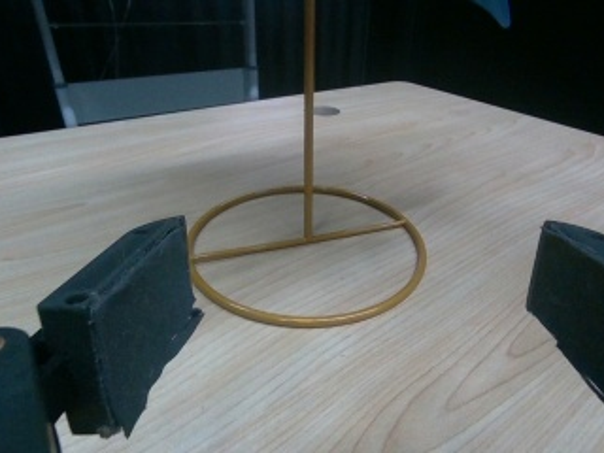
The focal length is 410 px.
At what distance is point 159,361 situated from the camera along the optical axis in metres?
0.083

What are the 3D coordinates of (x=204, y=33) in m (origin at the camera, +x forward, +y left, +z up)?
(1.807, 0.422, 0.845)

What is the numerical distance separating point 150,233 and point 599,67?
1.265 metres

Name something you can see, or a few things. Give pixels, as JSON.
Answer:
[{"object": "gold wire stand", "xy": [310, 255]}]

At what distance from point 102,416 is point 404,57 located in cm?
162.0

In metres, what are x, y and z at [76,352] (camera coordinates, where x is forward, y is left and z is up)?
(0.065, 0.035, -0.019)

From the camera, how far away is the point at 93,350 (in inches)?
2.54

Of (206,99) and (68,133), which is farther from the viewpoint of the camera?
(206,99)

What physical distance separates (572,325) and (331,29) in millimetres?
2629

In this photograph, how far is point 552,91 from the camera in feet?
3.711

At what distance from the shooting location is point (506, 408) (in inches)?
6.77

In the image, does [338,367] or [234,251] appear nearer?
[338,367]

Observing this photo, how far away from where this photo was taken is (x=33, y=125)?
5.062 ft

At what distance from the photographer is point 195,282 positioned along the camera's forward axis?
241mm

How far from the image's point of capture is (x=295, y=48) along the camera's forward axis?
237.8 centimetres

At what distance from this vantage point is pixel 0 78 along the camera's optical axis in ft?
4.584

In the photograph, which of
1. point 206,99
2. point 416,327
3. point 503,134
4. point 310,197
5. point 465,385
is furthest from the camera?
point 206,99

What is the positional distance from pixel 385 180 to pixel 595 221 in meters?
0.172
